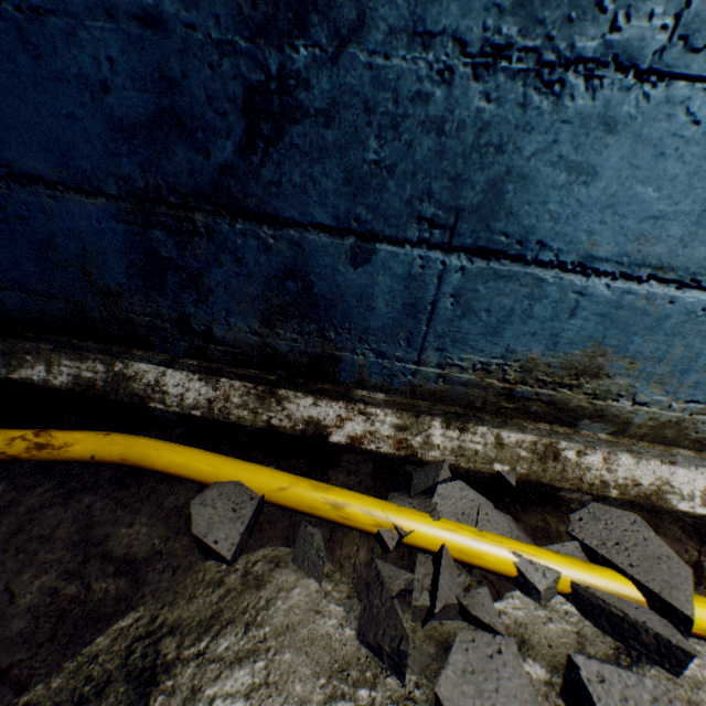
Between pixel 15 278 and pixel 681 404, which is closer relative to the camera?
pixel 681 404

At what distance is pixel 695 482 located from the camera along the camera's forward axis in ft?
3.17

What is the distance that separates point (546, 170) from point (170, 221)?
2.67 ft

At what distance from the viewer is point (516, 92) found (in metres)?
0.60

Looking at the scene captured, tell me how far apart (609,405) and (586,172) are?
597 millimetres

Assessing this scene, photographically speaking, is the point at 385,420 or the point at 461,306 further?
the point at 385,420

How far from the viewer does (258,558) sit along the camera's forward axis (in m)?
0.78

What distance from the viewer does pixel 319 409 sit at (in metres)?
1.05

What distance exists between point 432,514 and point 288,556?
352 mm

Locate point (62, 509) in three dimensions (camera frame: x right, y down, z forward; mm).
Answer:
(-693, 372, 842)

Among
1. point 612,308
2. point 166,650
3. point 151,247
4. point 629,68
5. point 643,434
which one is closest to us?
point 629,68

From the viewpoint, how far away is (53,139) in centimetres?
77

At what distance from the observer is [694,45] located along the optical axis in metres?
0.54

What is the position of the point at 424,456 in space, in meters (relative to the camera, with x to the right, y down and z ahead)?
(0.21, 0.30, 1.02)

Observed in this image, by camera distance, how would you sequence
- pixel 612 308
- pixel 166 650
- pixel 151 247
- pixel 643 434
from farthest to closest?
pixel 643 434, pixel 151 247, pixel 612 308, pixel 166 650

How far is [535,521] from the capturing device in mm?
935

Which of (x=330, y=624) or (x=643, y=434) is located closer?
(x=330, y=624)

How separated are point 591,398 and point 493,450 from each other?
0.29 m

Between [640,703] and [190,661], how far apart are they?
721mm

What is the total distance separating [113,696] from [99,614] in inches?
6.9

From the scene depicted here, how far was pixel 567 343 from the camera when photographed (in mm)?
848

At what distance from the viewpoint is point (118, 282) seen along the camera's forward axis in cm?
96

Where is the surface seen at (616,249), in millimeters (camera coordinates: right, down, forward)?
(534, -209, 716)
